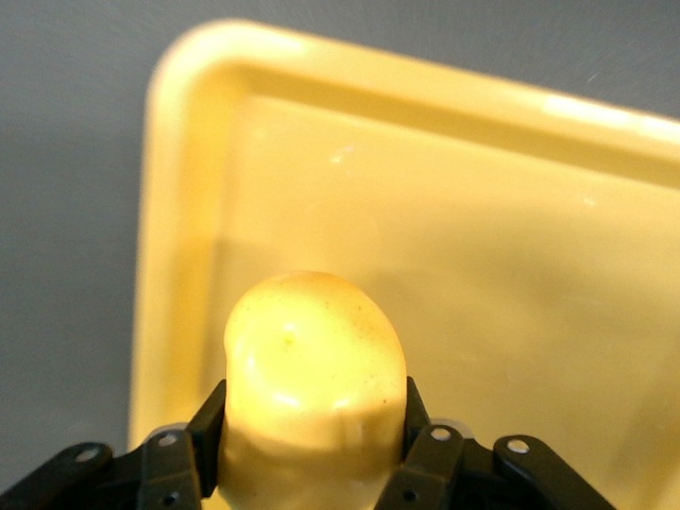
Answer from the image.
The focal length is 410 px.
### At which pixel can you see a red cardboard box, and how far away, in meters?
no red cardboard box in this image

